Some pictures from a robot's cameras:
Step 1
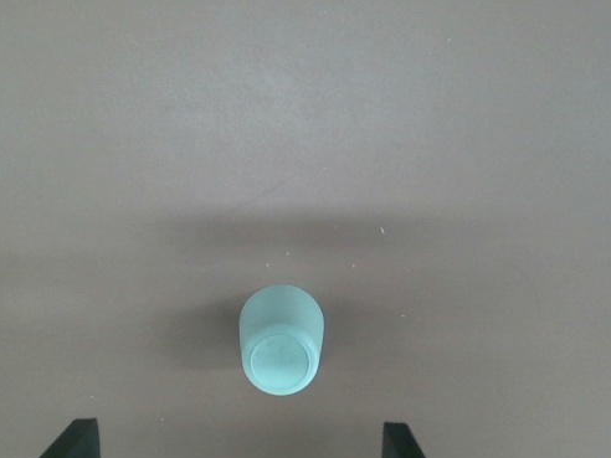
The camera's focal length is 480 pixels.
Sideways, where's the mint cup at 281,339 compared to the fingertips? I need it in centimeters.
Right by 1.5 cm

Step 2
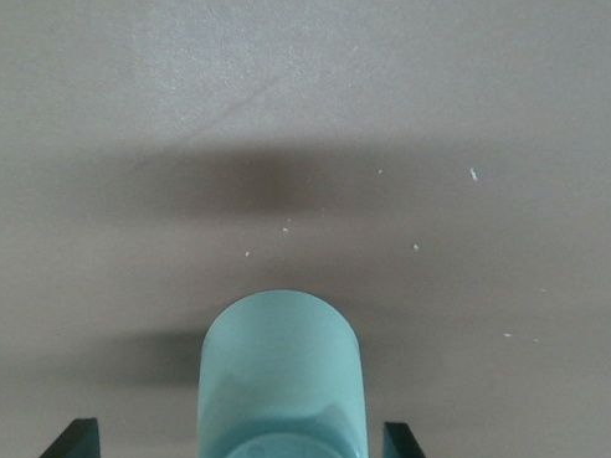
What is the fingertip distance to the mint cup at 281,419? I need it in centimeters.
Around 2.2 cm

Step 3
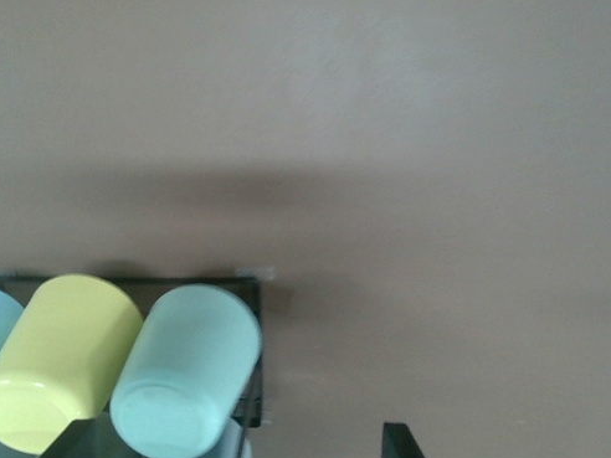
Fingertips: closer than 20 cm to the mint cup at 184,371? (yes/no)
Yes

